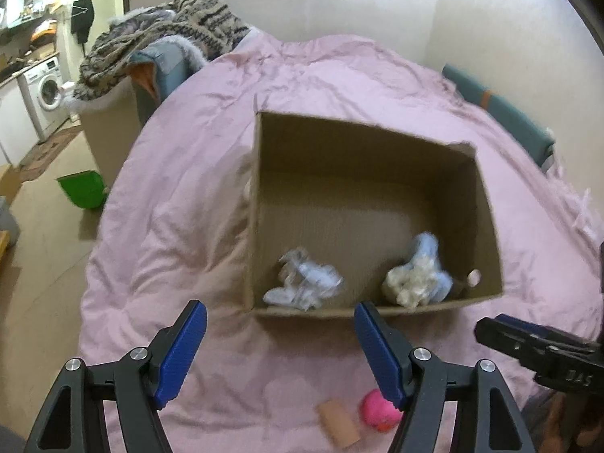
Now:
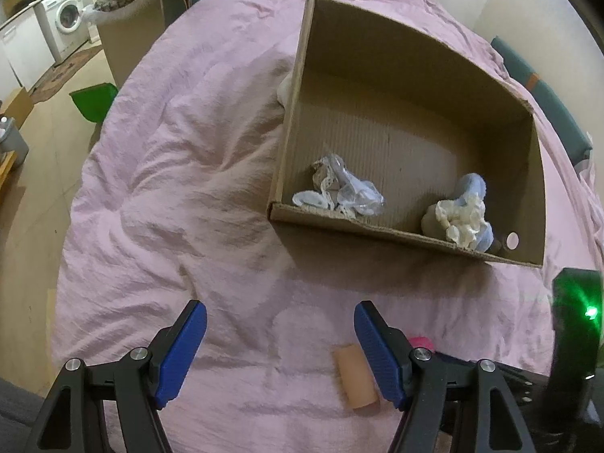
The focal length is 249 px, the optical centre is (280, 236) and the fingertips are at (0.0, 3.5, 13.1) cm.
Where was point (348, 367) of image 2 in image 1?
[332, 416]
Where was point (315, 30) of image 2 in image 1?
[264, 141]
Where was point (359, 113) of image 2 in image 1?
[315, 203]
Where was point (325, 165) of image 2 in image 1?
[286, 264]
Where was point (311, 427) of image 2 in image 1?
out of view
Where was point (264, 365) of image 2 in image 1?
[261, 424]
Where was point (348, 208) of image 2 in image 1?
[309, 297]
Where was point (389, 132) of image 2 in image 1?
[344, 214]
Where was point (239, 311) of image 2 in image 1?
[236, 385]
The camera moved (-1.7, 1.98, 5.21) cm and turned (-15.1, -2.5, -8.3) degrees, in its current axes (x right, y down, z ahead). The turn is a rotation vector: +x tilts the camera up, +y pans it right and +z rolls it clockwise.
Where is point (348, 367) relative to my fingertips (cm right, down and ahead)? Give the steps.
Match in image 1: (332, 416)
Lens distortion: too large to triangulate
Estimated depth: about 16.5 cm
Right of the camera: about 5.1 cm
Down from the camera: about 9.9 cm
Offset = (right, down, depth) - fingertips = (5.1, 9.9, 16.5) - (0.0, 3.5, 13.1) = (5.1, 6.4, 3.4) cm
Between the fingers? no
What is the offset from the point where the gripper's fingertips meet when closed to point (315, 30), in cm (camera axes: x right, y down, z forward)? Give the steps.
Match in image 1: (264, 141)
Lens distortion: too large to triangulate
Estimated depth: about 16.6 cm
Right of the camera: about 3.2 cm
Down from the camera: about -18.7 cm
Offset = (right, down, depth) - fingertips = (3.2, -18.7, 16.6) - (0.0, 3.5, 13.1) = (3.2, -22.2, 3.5) cm
Between the fingers? no
